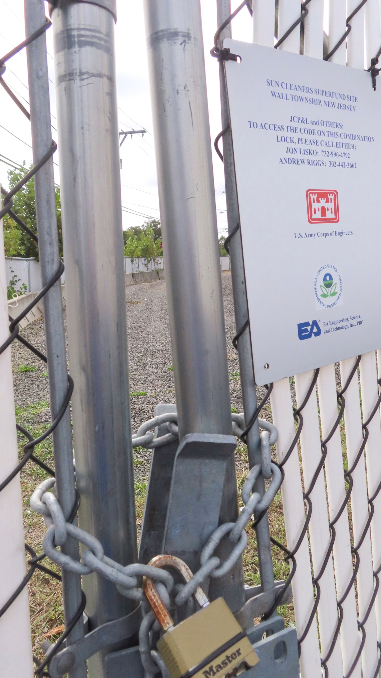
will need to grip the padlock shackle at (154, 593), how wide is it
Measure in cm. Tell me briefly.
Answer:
Looks like 3.9cm.
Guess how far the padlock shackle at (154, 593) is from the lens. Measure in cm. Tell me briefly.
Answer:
It's roughly 37.9cm from the lens.
